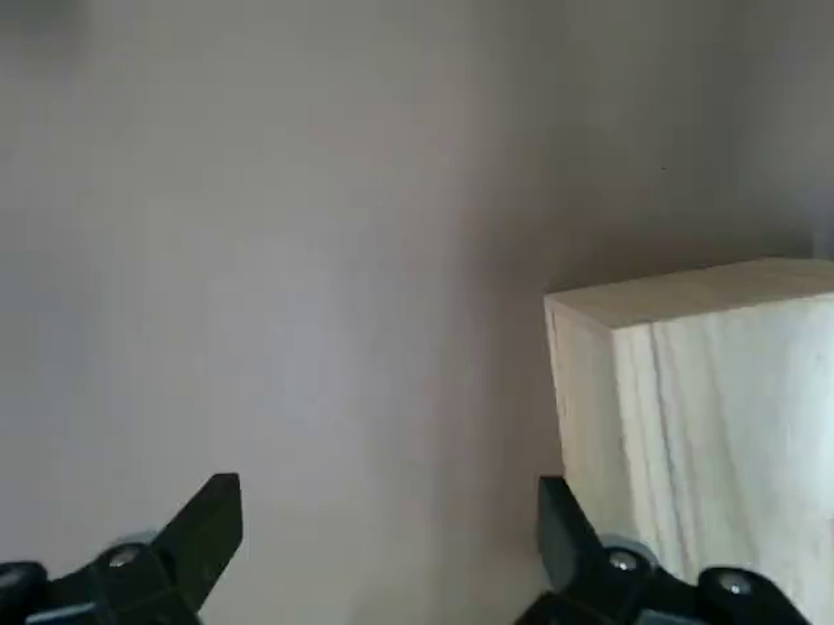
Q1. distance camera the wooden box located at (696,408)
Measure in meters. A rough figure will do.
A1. 0.37 m or so.

